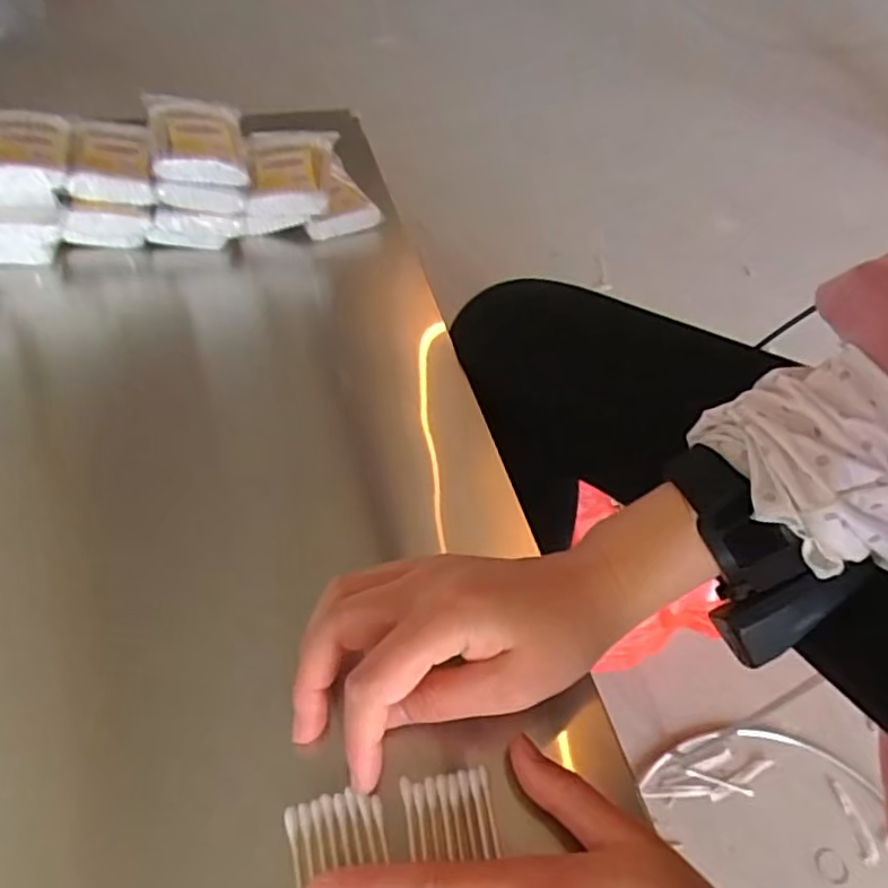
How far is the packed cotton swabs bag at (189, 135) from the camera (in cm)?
45.7
